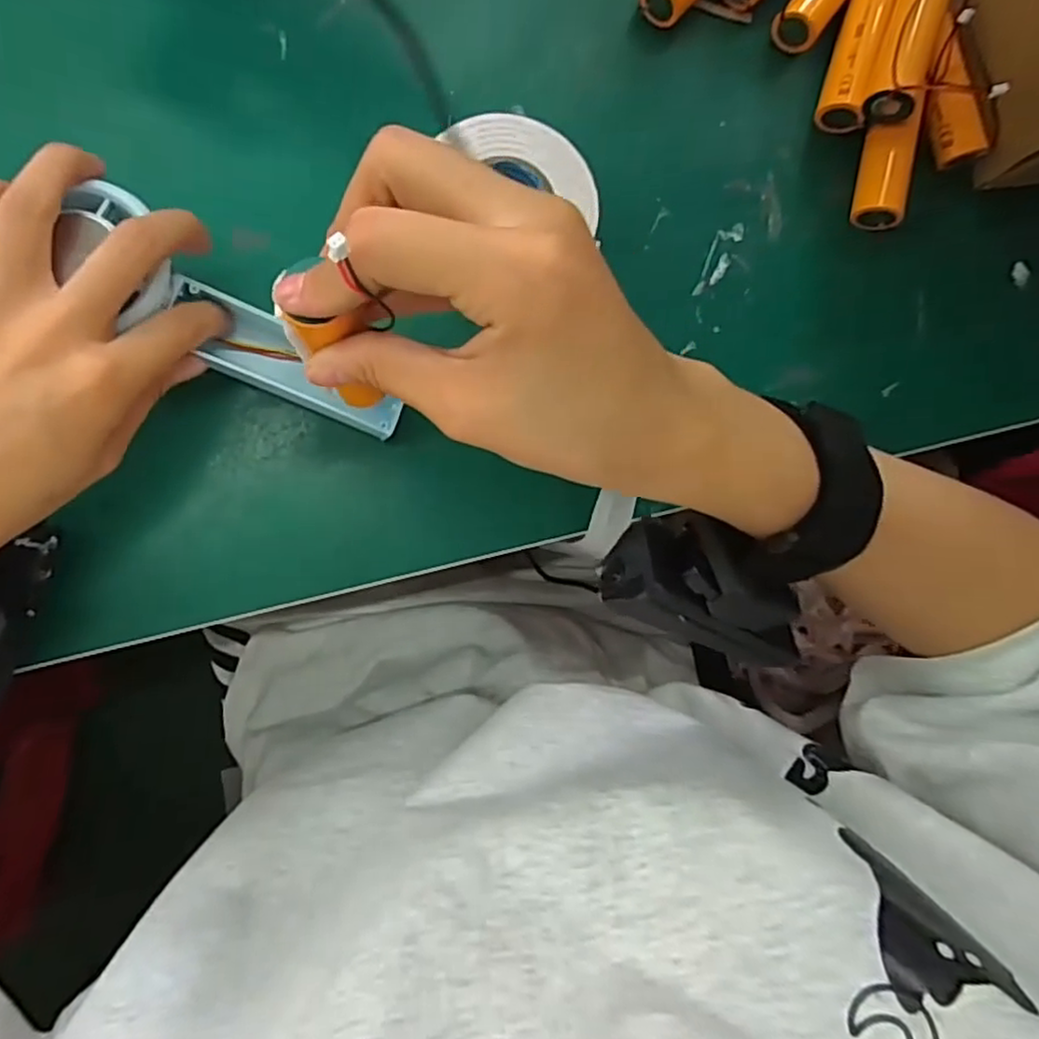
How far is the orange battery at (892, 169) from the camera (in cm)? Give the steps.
Edge pixels: (919, 91), (893, 229)
Actual size ≈ 6.7 cm
Size in the image = √((919 - 893)² + (229 - 91)²) = 140 px
Focal length ≈ 670 px
Distance = focal length · actual size / size in the image = 670 · 6.7 / 140 = 32.1 cm
